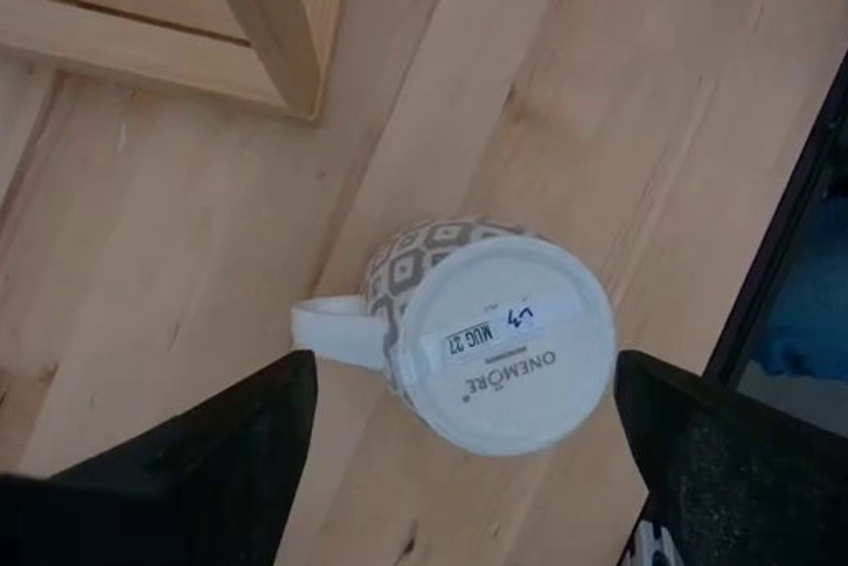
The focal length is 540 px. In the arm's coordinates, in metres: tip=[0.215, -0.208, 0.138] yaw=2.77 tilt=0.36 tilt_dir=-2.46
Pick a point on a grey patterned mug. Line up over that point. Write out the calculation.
Grey patterned mug: pixel (495, 339)
Where the gripper would land: (435, 347)
Gap right in the image ≈ 0.019 m
Gap up in the image ≈ 0.001 m
Image right, in the arm's axes = (cos(yaw), sin(yaw)) = (cos(2.77), sin(2.77)) = (-0.932, 0.363)
Image up, in the arm's axes = (-sin(yaw), cos(yaw)) = (-0.363, -0.932)
Move = gap right × image right + gap up × image up = 0.019 × (-0.932, 0.363) + 0.001 × (-0.363, -0.932) = (-0.018, 0.006) m
New position = tip + move = (0.215, -0.208) + (-0.018, 0.006) = (0.197, -0.202) m
Distance to move = √((-0.018)² + 0.006²) = 0.019 m
Lined up already (within 0.02 m)? 0.019 < 0.02, so yes
